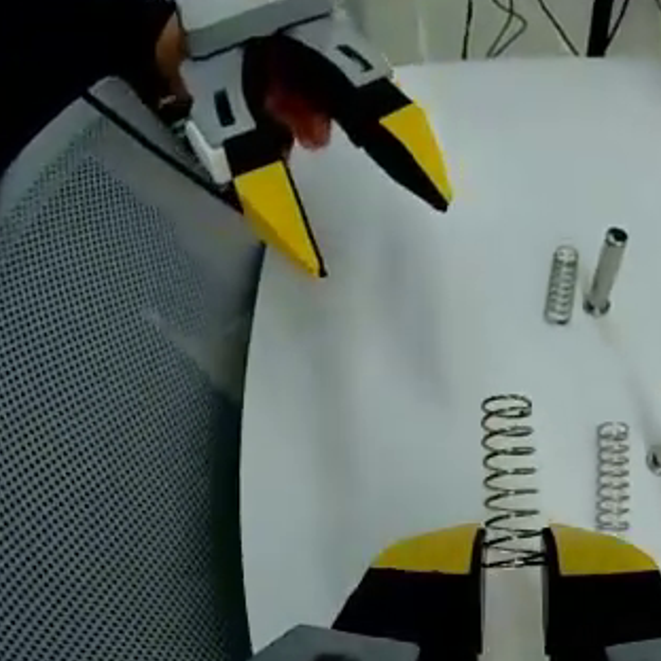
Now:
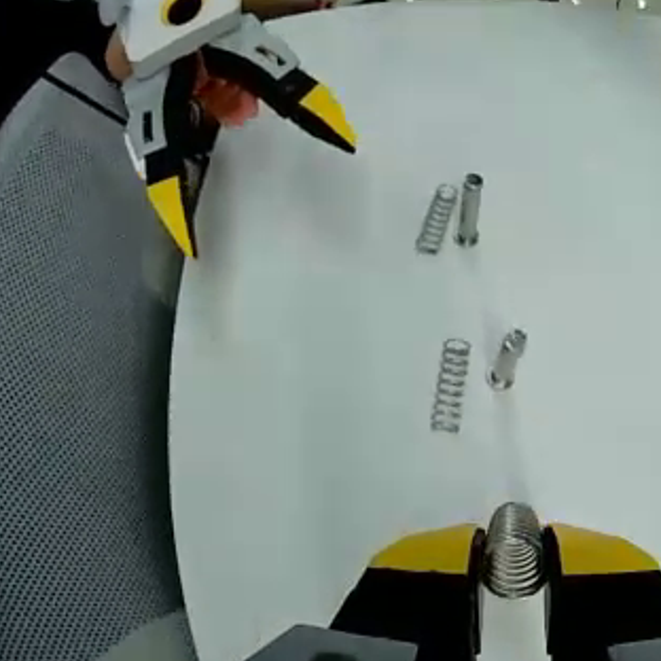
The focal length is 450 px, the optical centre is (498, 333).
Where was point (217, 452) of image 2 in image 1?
[313, 572]
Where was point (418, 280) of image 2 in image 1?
[551, 355]
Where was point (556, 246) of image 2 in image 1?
out of view
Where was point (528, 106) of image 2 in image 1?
[623, 164]
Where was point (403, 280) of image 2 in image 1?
[535, 357]
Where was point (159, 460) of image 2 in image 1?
[228, 576]
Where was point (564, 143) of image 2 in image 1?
out of view
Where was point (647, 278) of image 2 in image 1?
out of view
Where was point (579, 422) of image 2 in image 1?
out of view
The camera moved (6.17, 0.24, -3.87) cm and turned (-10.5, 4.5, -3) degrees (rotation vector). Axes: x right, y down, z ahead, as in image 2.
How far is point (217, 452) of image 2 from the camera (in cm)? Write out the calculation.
In image 1: (313, 572)
Lens distortion: too large to triangulate
Depth ≈ 22.0 cm
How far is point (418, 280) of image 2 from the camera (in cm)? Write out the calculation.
In image 1: (551, 355)
Lens distortion: small
Without the rotation = (551, 355) rotated by (10.5, -4.5, 3) degrees = (517, 274)
Disparity in x = 517 - 418 = 99 px
Pixels from centre = 517 - 498 = 19 px
Depth = (focal length × move right - pixels from centre × move ahead) / disparity = (450 × 6.17 - 19 × (-3.87)) / 99 = (2776.5 - (-73.53)) / 99 = 2850.03 / 99 = 28.8 cm
